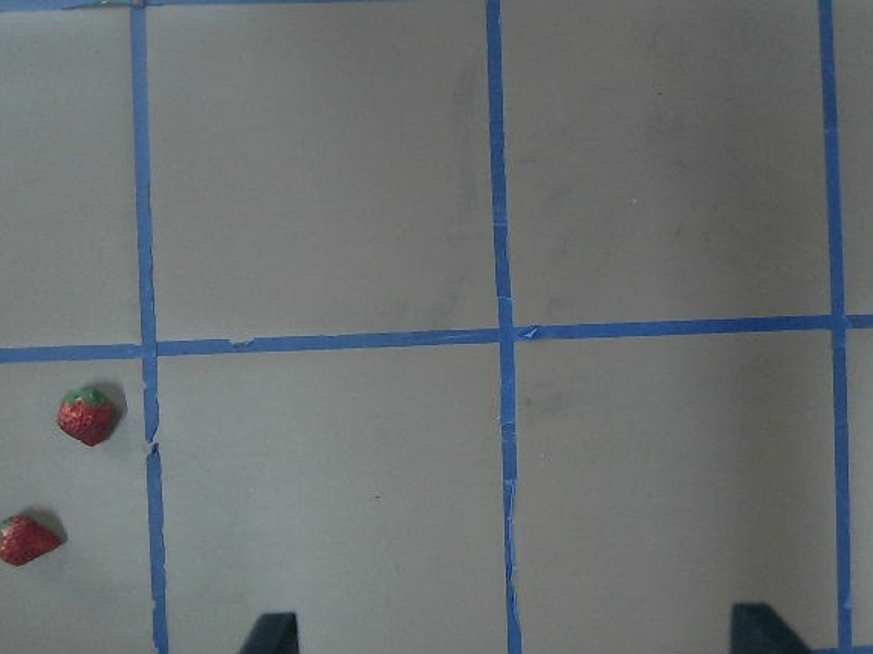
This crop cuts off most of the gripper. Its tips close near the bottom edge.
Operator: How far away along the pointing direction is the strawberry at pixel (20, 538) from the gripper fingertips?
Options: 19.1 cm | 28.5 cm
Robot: 28.5 cm
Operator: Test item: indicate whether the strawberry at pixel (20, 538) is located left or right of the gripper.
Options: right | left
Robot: left
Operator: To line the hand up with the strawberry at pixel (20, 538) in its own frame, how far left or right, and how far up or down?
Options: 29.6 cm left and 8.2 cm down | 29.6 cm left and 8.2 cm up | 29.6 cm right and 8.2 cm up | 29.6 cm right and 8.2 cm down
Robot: 29.6 cm left and 8.2 cm down
